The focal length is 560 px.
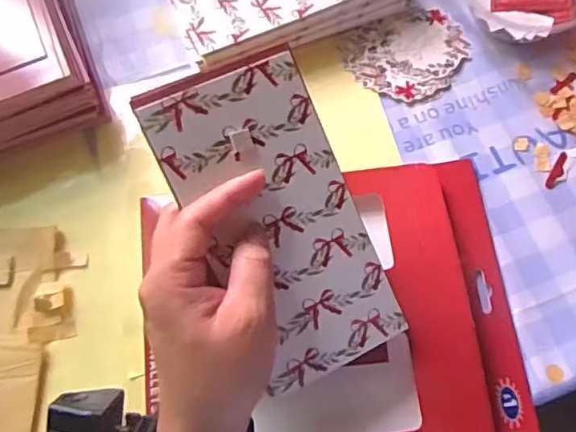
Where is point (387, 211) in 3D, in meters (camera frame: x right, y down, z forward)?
(0.068, -0.003, 0.374)

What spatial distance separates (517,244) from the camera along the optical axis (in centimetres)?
37.4

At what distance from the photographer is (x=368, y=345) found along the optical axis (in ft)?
1.062

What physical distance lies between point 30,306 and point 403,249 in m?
0.249

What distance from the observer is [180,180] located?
0.299 metres

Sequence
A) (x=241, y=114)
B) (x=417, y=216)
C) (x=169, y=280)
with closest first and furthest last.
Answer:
1. (x=169, y=280)
2. (x=241, y=114)
3. (x=417, y=216)

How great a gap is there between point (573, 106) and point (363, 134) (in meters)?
0.162

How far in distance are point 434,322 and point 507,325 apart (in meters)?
0.057

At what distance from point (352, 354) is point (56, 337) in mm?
197

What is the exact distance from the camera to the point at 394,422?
0.336 meters

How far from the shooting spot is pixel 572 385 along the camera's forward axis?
0.341 meters

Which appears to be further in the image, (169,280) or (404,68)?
(404,68)

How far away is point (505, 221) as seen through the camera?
38.1cm

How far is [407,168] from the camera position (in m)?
0.390

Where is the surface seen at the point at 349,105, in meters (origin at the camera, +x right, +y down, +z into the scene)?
(0.048, -0.085, 0.425)

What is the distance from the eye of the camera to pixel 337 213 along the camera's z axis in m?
0.320

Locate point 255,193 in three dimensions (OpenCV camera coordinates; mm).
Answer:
(-16, -12, 299)

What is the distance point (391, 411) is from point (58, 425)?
184mm

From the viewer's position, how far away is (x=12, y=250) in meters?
0.408

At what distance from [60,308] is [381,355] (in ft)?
0.699

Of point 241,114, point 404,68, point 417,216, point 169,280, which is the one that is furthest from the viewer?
point 404,68

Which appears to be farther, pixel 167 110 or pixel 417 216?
pixel 417 216
